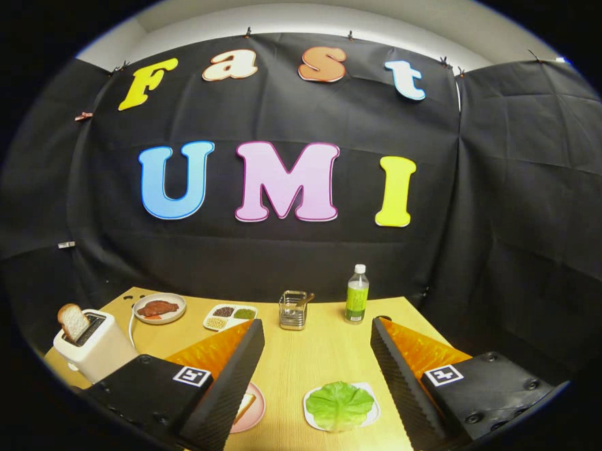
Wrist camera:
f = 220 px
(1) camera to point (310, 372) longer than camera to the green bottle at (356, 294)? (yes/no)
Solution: No
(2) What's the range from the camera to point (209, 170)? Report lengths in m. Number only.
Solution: 0.764
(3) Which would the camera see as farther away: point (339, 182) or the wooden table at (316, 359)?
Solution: point (339, 182)
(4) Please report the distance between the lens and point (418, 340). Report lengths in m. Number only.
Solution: 0.092
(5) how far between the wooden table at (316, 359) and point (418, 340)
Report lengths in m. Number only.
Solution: 0.477
